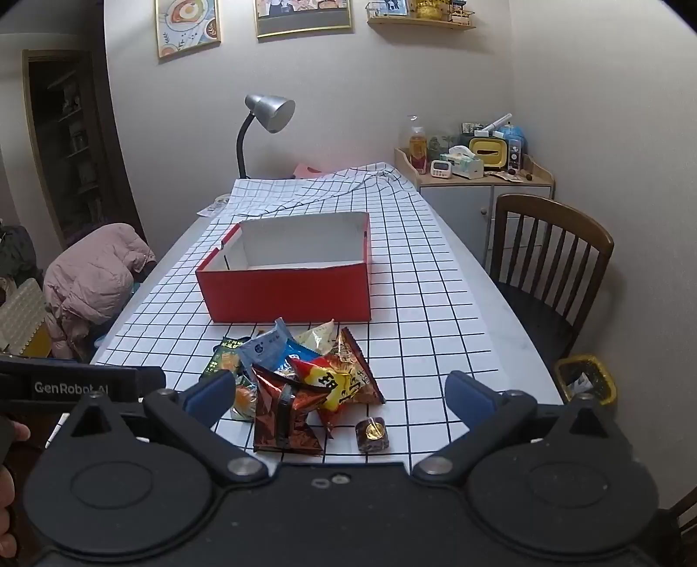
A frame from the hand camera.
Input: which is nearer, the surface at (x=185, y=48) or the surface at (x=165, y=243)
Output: Closer: the surface at (x=185, y=48)
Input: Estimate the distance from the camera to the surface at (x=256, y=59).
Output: 1.03 m from the camera.
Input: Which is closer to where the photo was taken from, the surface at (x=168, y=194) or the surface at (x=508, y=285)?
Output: I'd say the surface at (x=508, y=285).
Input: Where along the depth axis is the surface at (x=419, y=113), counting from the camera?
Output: Looks like 1.20 m.
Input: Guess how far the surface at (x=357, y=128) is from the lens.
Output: Approximately 1.24 m.
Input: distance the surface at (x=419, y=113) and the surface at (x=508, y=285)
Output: It's about 0.80 m.
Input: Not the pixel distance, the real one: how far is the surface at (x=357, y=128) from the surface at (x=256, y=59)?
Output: approx 0.53 m
